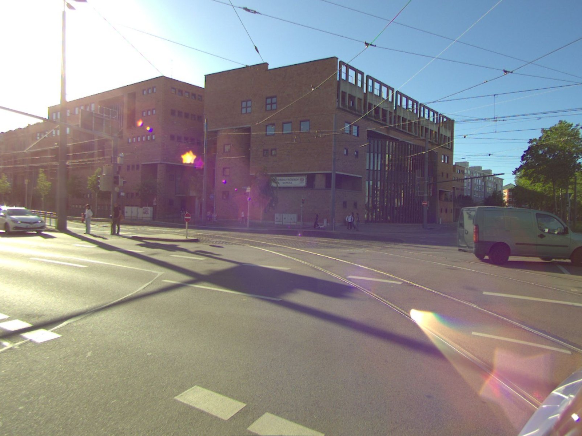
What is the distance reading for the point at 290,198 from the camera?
4706 cm

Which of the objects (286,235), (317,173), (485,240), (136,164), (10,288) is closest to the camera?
(10,288)

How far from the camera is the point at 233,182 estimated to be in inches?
2028

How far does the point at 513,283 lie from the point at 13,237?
21794 mm

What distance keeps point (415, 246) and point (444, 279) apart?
912 cm

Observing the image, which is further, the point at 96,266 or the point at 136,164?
the point at 136,164

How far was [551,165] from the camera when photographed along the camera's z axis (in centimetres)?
4784

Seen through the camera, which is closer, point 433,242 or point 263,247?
point 263,247

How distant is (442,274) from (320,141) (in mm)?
37553

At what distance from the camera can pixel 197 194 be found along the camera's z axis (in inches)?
1912

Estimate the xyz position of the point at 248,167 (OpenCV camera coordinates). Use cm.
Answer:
(-615, -716, 5241)

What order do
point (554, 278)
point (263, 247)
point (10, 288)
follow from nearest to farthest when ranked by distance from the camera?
point (10, 288) → point (554, 278) → point (263, 247)

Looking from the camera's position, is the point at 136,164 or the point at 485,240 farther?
the point at 136,164

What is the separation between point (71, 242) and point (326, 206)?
106ft

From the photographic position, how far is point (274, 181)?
4342cm

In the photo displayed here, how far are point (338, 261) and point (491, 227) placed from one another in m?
5.03

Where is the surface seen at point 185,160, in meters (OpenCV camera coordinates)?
(-17.01, -8.93, 57.22)

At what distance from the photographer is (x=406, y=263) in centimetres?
1092

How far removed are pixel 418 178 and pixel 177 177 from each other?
38.0m

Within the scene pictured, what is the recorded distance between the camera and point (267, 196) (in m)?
41.2

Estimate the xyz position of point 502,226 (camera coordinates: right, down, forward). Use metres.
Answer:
(6.64, 0.27, 11.72)

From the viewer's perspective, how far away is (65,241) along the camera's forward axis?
16107 mm

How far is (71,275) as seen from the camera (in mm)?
7985
